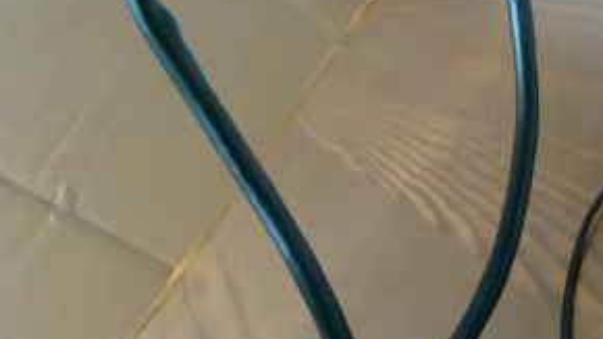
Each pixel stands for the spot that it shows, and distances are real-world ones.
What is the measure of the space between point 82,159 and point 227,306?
0.280 meters

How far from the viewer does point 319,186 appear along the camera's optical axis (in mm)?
722

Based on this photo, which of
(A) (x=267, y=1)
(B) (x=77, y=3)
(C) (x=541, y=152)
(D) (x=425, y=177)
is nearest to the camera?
(C) (x=541, y=152)

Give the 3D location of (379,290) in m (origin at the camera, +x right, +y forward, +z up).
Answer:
(0.061, 0.515, -0.094)

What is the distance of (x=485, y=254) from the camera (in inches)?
17.03

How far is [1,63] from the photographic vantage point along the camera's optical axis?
0.826 m

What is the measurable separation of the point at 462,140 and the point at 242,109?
43.0 centimetres

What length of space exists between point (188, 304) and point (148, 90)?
27.1 centimetres

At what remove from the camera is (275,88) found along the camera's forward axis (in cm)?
91.3

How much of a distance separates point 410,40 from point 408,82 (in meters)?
0.075

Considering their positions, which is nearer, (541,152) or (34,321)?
(541,152)

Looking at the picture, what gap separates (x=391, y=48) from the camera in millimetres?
765

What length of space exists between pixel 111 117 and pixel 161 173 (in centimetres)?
9.3

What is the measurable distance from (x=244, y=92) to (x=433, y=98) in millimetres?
348

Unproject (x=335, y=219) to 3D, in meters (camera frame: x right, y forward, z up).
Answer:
(0.034, 0.645, -0.048)

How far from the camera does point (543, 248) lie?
0.391 m

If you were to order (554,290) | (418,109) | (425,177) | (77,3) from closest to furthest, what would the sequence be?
1. (554,290)
2. (425,177)
3. (418,109)
4. (77,3)

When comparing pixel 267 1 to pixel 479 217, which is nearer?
pixel 479 217

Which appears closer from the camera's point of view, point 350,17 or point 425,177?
point 425,177

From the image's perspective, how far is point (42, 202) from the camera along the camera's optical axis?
2.866ft

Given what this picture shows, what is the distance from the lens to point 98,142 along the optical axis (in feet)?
2.860

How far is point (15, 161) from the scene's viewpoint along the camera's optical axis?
0.854 metres

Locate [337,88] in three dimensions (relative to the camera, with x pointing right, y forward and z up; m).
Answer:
(0.047, 0.837, 0.099)
